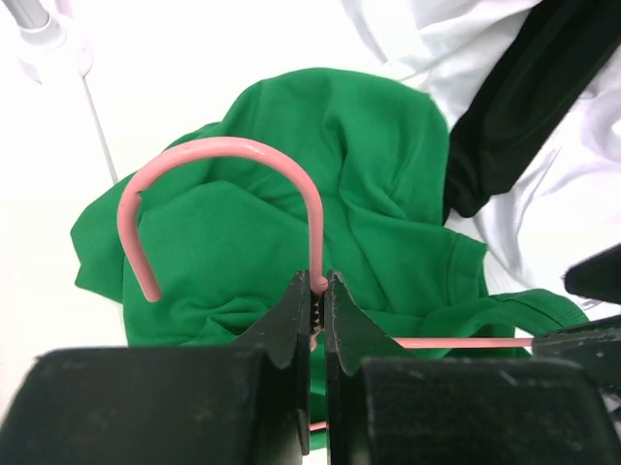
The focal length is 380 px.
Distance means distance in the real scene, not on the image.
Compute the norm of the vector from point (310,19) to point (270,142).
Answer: 13.8 centimetres
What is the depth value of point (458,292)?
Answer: 29.8 centimetres
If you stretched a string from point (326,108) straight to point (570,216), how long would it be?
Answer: 23.9 centimetres
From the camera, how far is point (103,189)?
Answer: 30.0 centimetres
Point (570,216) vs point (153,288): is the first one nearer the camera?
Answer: no
